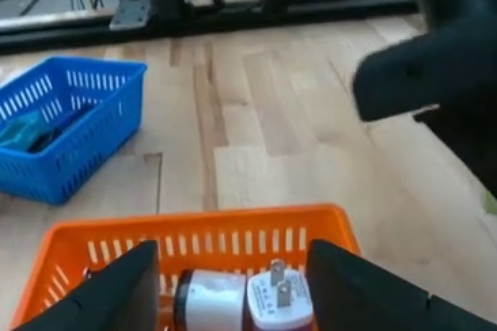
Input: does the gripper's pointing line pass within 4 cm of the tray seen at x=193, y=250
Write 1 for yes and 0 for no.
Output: 0
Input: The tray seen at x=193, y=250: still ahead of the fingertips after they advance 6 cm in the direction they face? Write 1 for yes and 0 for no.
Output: 1
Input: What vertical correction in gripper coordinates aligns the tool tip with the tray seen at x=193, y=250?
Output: 5.9 cm down
